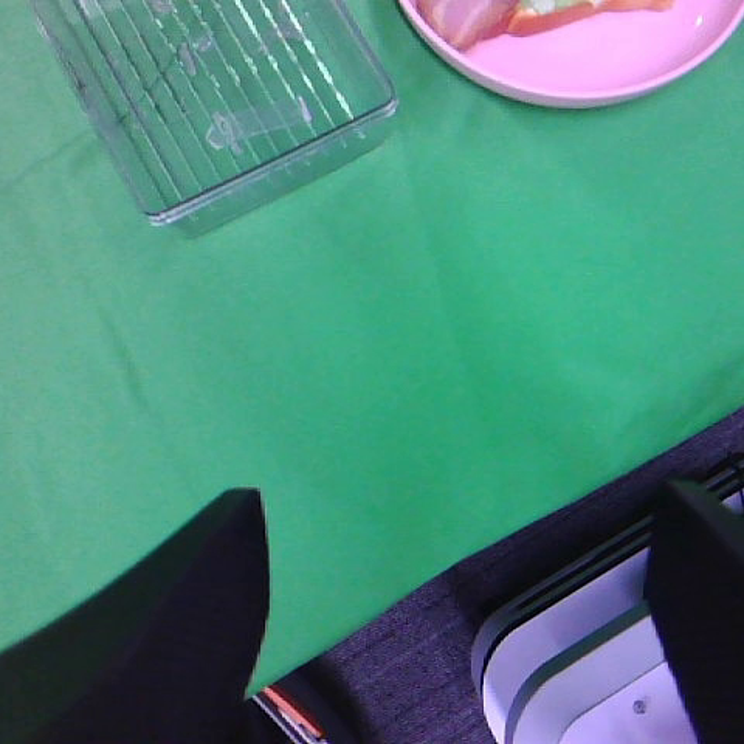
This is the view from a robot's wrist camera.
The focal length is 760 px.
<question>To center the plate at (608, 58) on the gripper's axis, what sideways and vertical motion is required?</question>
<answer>Right: 9.1 cm, up: 6.6 cm.</answer>
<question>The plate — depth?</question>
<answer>43.1 cm.</answer>
